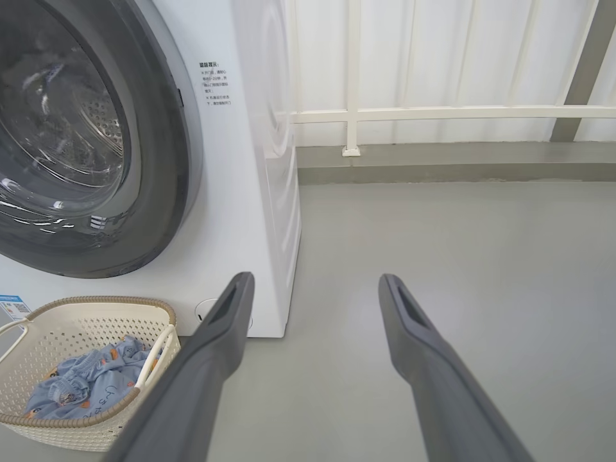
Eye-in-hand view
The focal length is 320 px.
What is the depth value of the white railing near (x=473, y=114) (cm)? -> Approximately 112.7 cm
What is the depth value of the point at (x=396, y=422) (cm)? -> Approximately 47.8 cm
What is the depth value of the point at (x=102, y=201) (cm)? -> Approximately 44.1 cm
